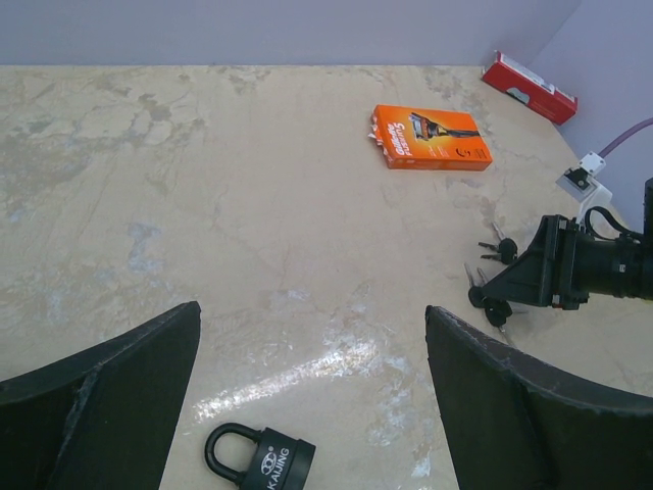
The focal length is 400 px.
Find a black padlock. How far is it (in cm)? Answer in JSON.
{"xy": [282, 459], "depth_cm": 32.6}
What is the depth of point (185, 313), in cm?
13.2
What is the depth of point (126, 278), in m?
0.381
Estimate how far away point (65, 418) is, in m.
0.072
